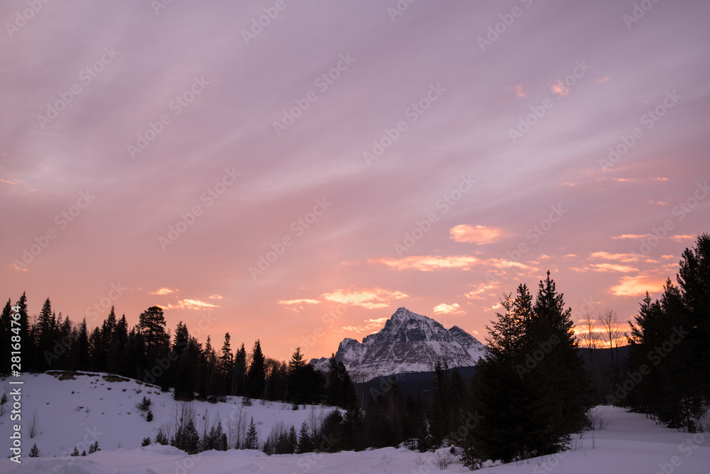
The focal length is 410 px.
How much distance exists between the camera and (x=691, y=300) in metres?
31.8

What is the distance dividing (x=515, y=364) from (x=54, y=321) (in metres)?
89.5

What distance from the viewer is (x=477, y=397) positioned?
57.4 feet

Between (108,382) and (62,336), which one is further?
(62,336)

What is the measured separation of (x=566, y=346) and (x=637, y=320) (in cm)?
2171

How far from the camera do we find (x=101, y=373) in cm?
5972

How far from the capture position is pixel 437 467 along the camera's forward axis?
66.6 ft

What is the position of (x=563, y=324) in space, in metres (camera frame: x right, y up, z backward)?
(17.16, -7.19, -33.69)

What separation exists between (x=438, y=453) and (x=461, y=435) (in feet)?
14.0

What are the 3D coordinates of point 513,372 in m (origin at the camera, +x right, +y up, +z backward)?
(6.49, -5.52, -16.73)

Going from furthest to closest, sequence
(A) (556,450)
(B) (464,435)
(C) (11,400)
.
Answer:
(C) (11,400)
(B) (464,435)
(A) (556,450)

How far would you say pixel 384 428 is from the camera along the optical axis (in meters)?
56.4

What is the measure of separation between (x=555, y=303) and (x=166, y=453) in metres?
31.9

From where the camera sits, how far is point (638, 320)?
4766 cm

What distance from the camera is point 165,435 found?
45.4 m

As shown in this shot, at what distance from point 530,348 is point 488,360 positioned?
2156mm

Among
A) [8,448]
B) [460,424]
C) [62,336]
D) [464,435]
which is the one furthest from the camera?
[62,336]

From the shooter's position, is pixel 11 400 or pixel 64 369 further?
pixel 64 369

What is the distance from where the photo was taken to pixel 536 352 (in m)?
18.7

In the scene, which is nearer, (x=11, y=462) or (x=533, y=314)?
(x=11, y=462)

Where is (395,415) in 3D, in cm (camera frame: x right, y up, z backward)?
(685, -2990, -6862)

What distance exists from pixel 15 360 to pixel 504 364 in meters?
57.6

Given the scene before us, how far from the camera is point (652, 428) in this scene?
30984 millimetres
